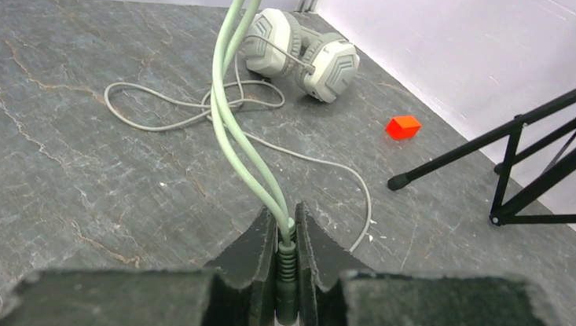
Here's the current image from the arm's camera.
Which one is closer to the lens, the point at column 119, row 9 or the point at column 48, row 210, in this image?
the point at column 48, row 210
Estimate the distance from the camera to the point at column 428, row 82. Use metres.
0.683 metres
What's the range from the camera to the point at column 385, row 118? Use metres.
0.570 metres
How far is the point at column 318, row 102 from where the picture was taken? Use metres.
0.530 metres
Depth reading at the point at column 570, row 79? Use metres.
0.521 metres
Could you estimate how far the point at column 153, row 254 is from the camera? Use metres.
0.272 metres
From the point at column 153, row 254, how far is the point at column 119, row 9? Use metres.
0.423 metres
